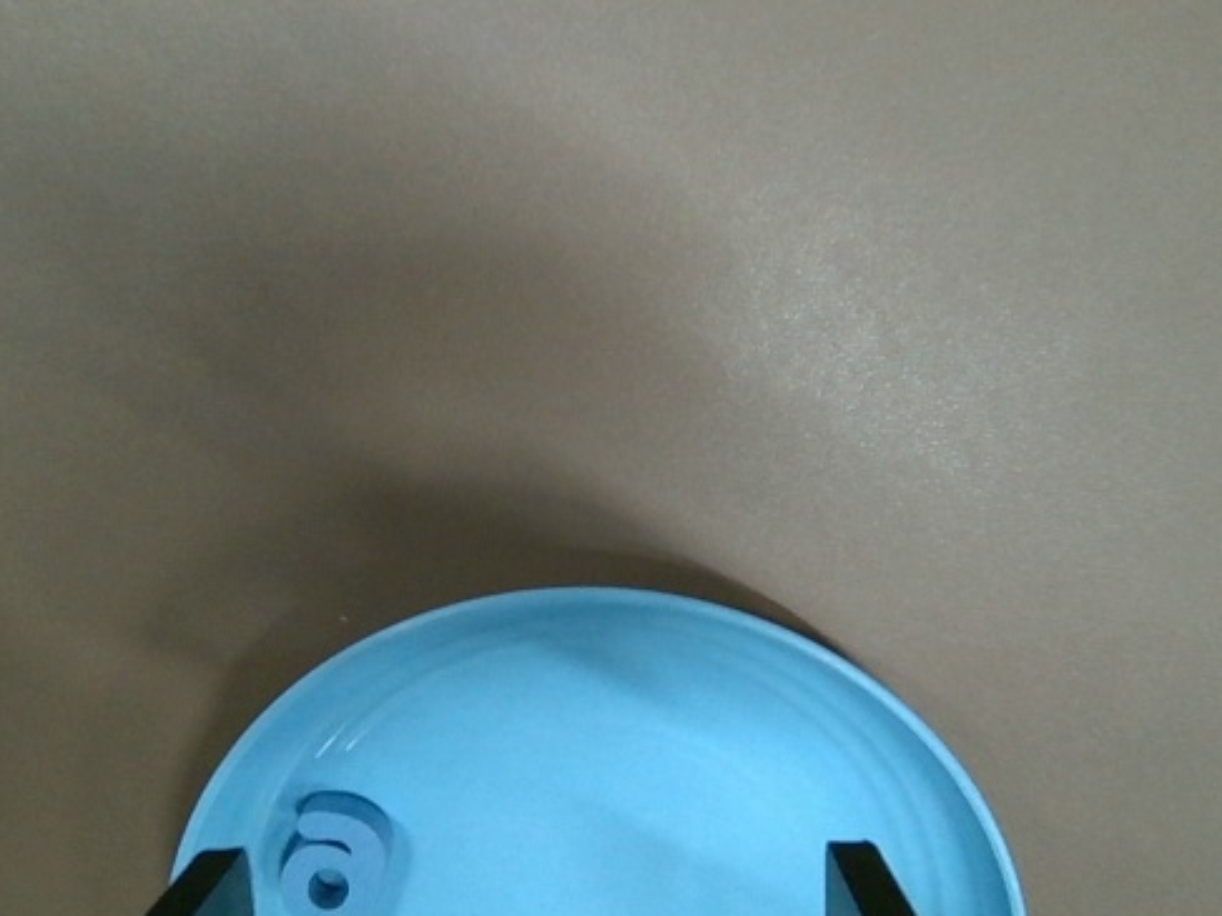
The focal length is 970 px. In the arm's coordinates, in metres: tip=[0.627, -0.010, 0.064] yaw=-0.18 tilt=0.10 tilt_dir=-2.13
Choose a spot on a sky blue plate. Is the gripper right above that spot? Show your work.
Sky blue plate: at (651, 751)
Spot straight below the gripper: (565, 705)
Error right in the picture ≈ 0.019 m
Error up in the picture ≈ -0.012 m
Picture right, in the arm's axes = (cos(yaw), sin(yaw)) = (cos(-0.18), sin(-0.18)) = (0.984, -0.179)
Picture up, in the arm's axes = (-sin(yaw), cos(yaw)) = (0.179, 0.984)
Move = error right · picture right + error up · picture up = 0.019 · (0.984, -0.179) + (-0.012) · (0.179, 0.984) = (0.017, -0.015) m
Goal = tip + move = (0.627, -0.010) + (0.017, -0.015) = (0.644, -0.025) m
Length of the move = √(0.017² + (-0.015)²) = 0.023 m
Lined up (within 0.02 m)? 0.023 ≥ 0.02, so no
